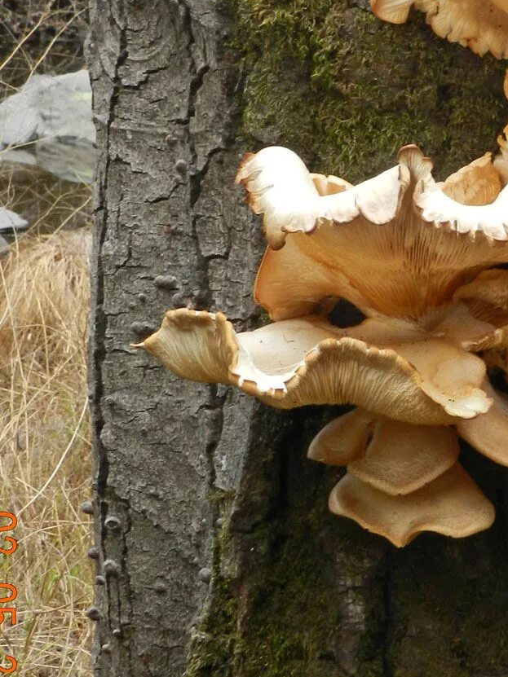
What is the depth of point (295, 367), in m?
1.68
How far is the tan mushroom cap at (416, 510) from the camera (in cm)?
175.1
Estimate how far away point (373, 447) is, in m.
1.74
